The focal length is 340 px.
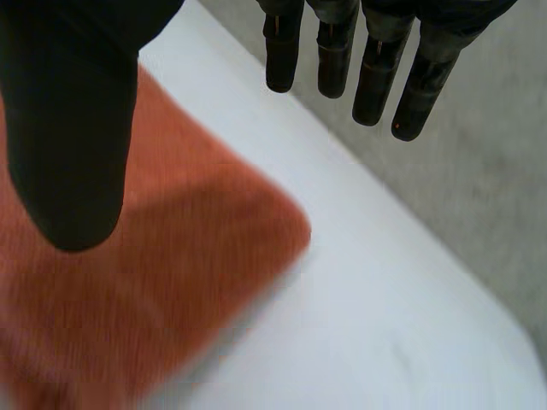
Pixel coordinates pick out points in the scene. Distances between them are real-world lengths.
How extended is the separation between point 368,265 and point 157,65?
0.326 metres

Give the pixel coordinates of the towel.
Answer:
[171, 282]

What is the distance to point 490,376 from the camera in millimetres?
366

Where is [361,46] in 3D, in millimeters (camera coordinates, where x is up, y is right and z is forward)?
(284, 165, 610)

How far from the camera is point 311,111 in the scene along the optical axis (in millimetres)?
680

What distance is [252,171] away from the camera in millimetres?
345

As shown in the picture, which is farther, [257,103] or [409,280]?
[257,103]

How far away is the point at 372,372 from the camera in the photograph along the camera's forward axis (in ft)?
0.819

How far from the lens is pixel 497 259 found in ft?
1.909

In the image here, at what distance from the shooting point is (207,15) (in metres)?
0.707

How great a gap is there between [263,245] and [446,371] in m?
0.217

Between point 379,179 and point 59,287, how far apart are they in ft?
1.914

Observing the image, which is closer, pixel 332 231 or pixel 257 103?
pixel 332 231

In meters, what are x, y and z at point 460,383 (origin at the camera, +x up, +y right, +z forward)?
(-0.172, 0.180, 0.316)

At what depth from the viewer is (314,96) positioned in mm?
672

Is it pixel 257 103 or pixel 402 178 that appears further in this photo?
pixel 402 178

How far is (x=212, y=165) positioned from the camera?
306mm

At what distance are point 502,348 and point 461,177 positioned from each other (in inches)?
10.85
